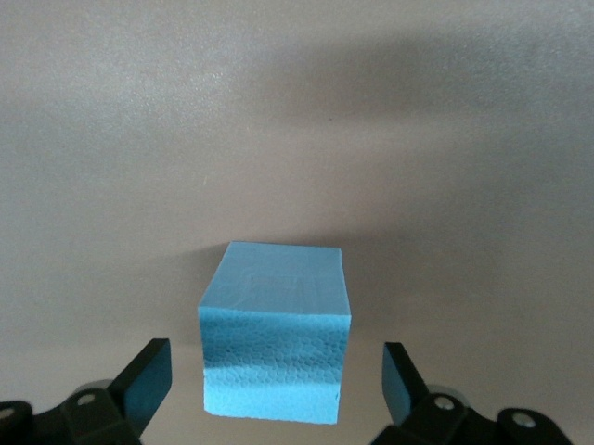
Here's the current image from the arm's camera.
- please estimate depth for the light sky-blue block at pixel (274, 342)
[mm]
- 138 millimetres
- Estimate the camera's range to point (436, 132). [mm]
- 167 millimetres
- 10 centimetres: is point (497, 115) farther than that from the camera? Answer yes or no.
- yes
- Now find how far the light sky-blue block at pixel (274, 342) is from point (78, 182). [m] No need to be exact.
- 0.13 metres
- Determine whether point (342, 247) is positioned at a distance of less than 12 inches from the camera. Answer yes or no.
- yes
